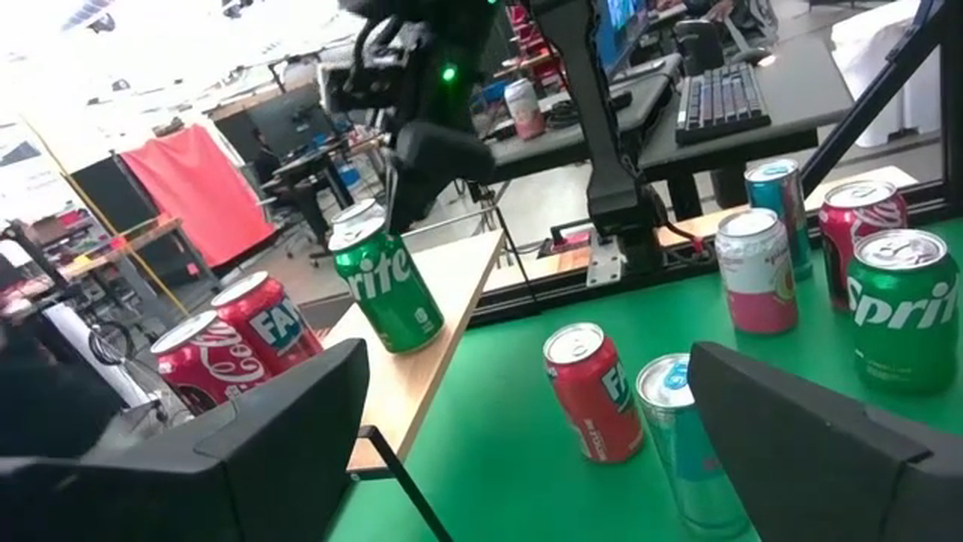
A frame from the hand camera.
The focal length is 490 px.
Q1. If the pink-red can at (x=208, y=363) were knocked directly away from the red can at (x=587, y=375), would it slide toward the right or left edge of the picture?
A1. left

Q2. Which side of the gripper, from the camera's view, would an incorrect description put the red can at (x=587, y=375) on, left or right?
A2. left

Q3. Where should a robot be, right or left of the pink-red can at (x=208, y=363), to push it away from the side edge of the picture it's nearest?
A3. left

